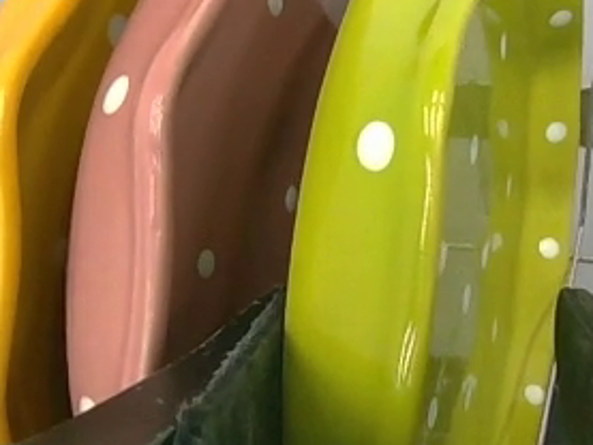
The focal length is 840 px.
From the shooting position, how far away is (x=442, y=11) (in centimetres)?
11.3

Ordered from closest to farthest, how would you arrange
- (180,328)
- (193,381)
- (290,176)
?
1. (193,381)
2. (180,328)
3. (290,176)

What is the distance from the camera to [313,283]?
0.12 metres

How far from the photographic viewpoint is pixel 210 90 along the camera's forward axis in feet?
0.44

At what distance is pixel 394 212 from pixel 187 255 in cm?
3.7

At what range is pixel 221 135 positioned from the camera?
0.14 meters

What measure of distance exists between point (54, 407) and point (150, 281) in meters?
0.03

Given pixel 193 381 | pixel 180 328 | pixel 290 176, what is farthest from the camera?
pixel 290 176

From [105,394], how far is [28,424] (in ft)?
0.06

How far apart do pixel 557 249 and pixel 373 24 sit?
0.13 meters

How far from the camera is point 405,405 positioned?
0.356 feet

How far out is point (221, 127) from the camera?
0.14m

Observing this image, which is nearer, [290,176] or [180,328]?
[180,328]

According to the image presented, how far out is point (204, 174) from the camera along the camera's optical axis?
134 mm

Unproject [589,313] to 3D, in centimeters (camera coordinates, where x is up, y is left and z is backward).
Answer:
(-1.4, -4.5, -12.4)

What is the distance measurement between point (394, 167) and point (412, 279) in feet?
0.05

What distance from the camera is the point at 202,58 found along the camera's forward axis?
0.433 feet

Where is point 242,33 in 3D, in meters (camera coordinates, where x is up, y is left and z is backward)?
(0.031, 0.008, -0.141)

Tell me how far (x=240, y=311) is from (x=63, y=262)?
0.096ft

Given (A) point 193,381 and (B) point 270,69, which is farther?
(B) point 270,69

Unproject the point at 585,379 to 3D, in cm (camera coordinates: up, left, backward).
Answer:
(-2.3, -4.2, -11.9)

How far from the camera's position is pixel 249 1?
0.14 metres
